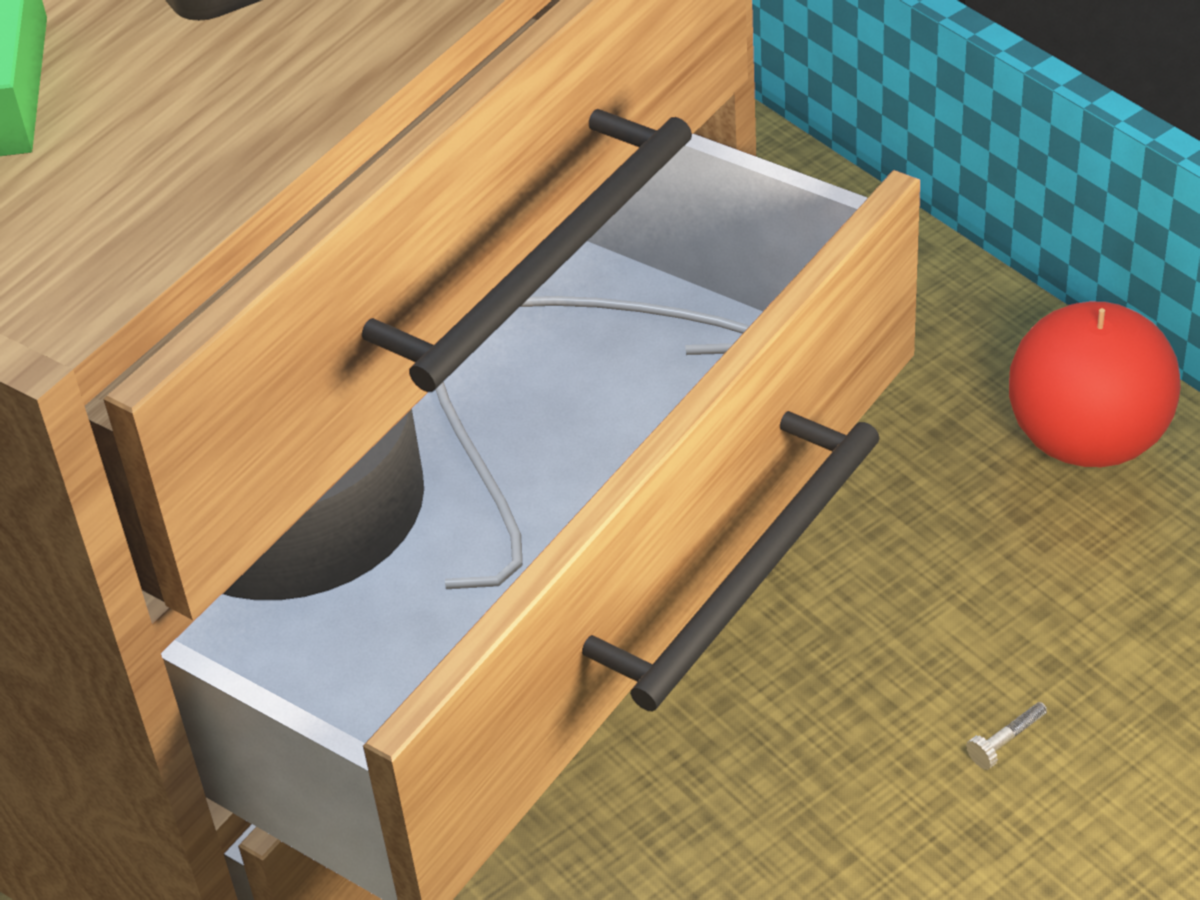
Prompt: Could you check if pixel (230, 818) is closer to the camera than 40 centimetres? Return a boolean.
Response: False

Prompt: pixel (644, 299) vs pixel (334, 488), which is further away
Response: Pixel (644, 299)

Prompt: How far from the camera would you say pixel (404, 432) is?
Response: About 90.9 centimetres

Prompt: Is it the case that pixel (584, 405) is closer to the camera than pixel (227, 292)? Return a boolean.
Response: False

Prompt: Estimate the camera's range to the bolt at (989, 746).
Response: About 98.6 centimetres

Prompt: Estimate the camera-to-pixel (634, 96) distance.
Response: About 87.2 centimetres

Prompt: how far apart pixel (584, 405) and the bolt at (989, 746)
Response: About 22.0 centimetres

